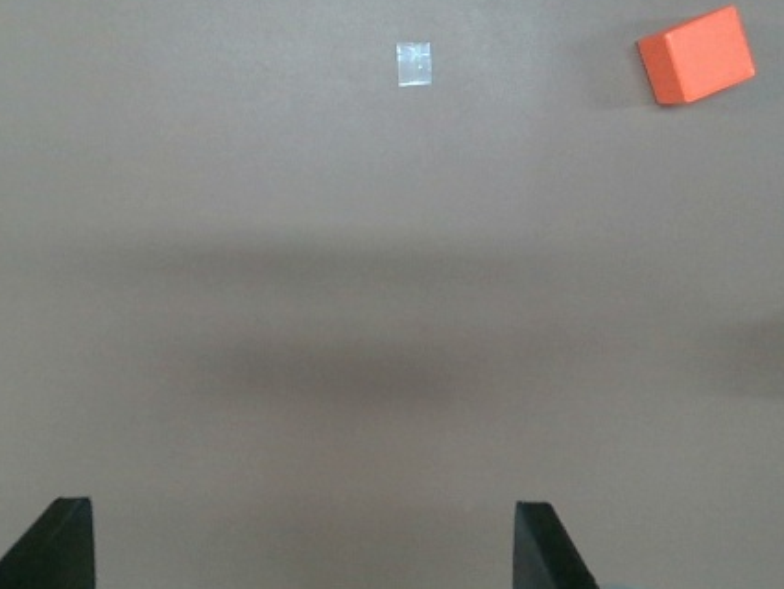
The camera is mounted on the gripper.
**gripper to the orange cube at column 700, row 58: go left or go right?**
right

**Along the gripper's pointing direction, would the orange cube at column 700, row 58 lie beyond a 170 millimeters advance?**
yes

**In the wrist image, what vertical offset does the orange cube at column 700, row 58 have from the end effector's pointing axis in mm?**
up 158 millimeters

